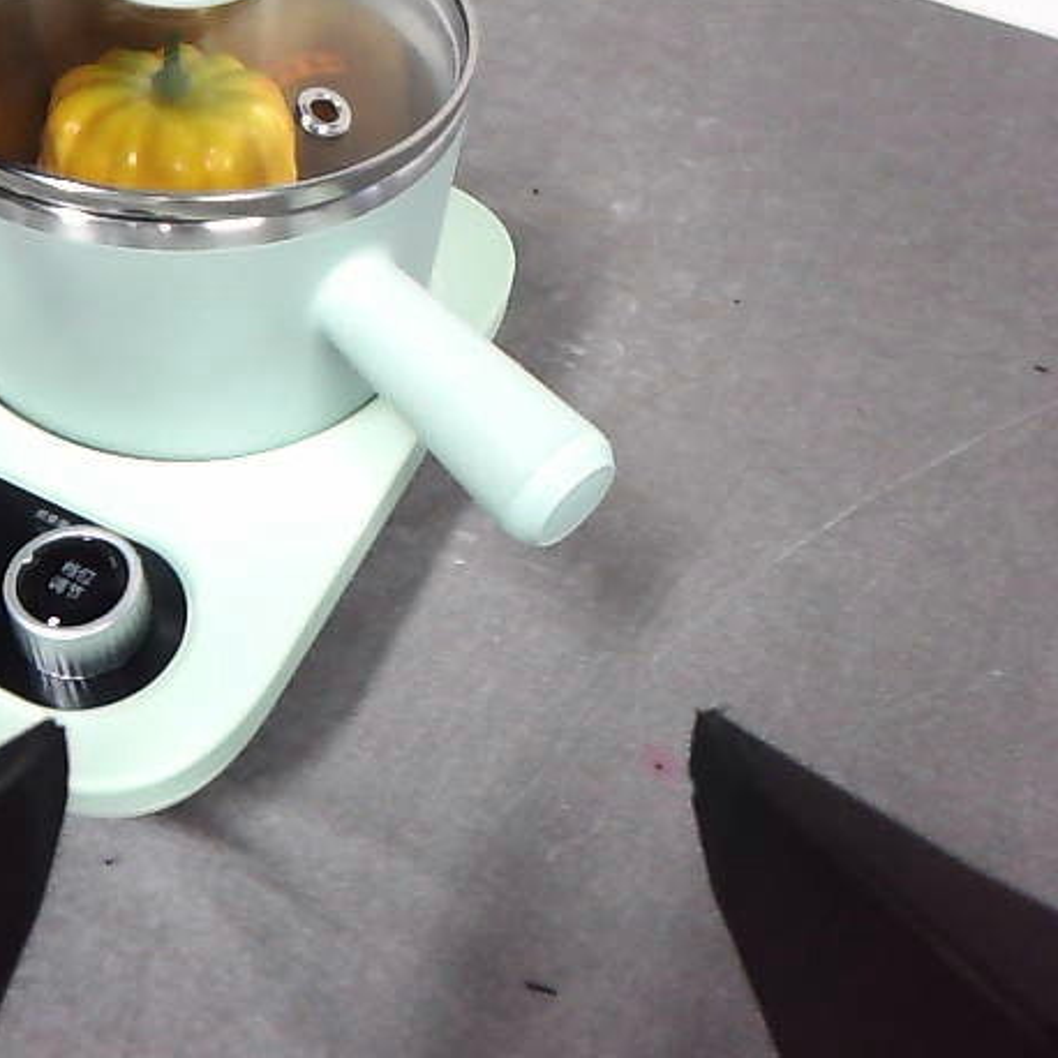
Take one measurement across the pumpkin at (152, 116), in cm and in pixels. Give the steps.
True size ≈ 7.3 cm
Endpoints: (47, 116), (292, 116)
Apparent size = 292 − 47 = 245 px
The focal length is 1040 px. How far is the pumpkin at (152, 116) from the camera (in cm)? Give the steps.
Distance from the camera = focal length × true size / apparent size = 1040 × 7.3 / 245 = 31.0 cm
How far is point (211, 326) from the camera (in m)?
0.26
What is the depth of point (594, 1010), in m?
0.28
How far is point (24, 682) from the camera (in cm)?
25.4
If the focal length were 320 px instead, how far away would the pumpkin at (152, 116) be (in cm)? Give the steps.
Distance from the camera = focal length × true size / apparent size = 320 × 7.3 / 245 = 9.5 cm
